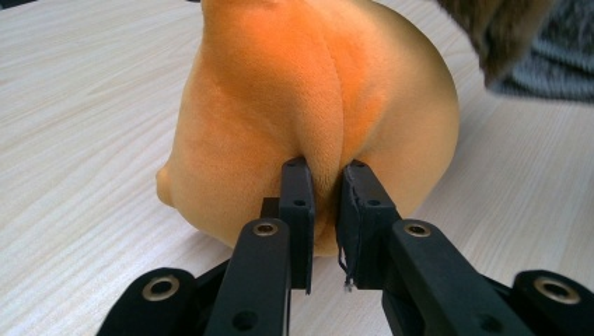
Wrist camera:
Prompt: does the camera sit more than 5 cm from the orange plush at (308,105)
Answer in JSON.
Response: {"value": true}

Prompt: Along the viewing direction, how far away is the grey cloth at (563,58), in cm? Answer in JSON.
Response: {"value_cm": 12.1}

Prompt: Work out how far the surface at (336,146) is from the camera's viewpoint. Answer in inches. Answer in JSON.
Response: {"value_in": 3.7}

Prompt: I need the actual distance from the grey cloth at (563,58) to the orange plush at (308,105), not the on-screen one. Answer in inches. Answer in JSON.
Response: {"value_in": 4.4}

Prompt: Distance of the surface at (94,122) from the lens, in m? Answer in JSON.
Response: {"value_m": 0.221}

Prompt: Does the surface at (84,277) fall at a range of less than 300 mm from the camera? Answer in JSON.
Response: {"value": true}

